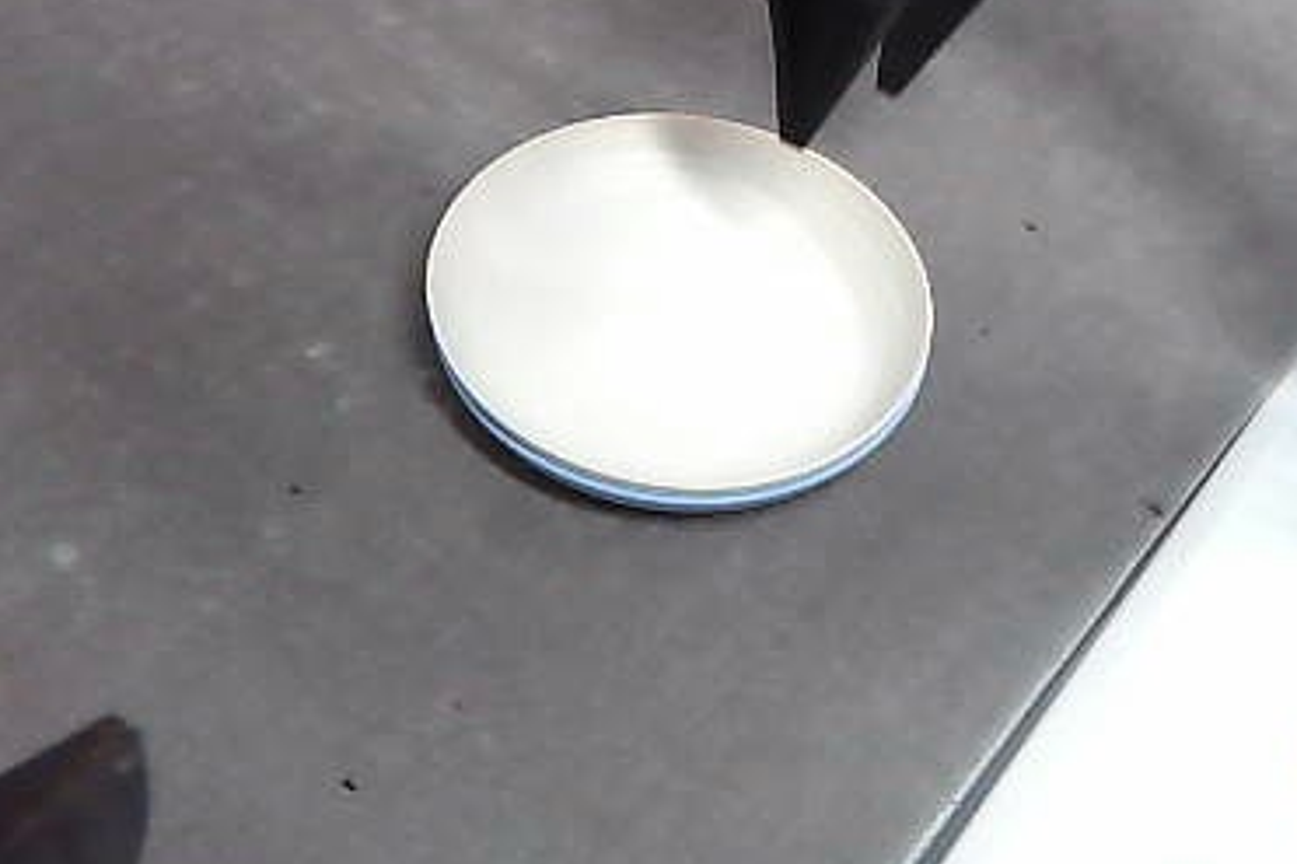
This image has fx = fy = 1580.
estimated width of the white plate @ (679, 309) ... 7.9 in
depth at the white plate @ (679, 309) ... 25.8 in
